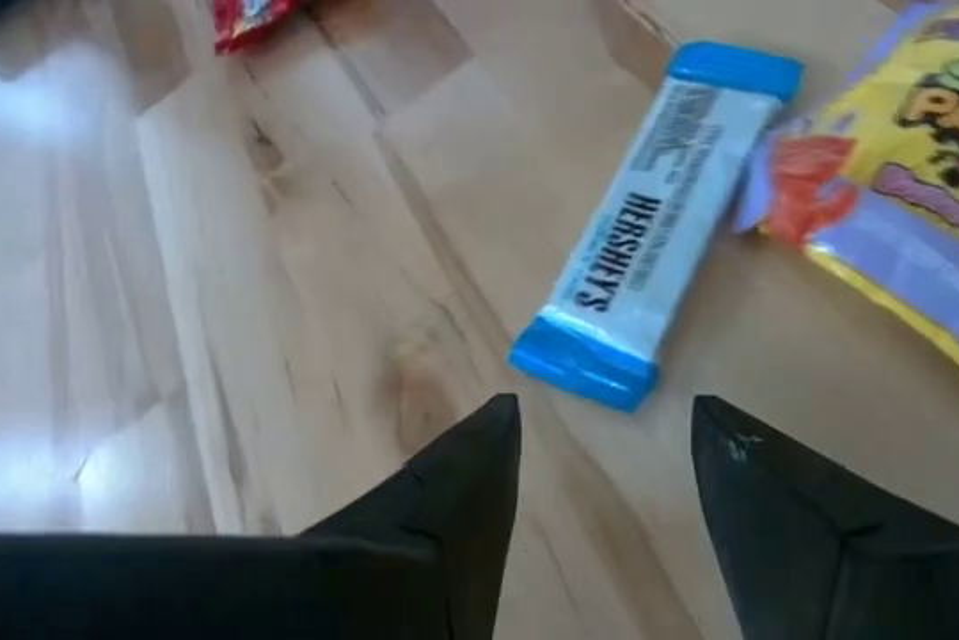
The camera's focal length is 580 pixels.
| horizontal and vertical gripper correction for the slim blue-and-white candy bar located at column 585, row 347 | 5 mm left and 7 mm up |
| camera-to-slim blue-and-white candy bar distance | 127 mm |
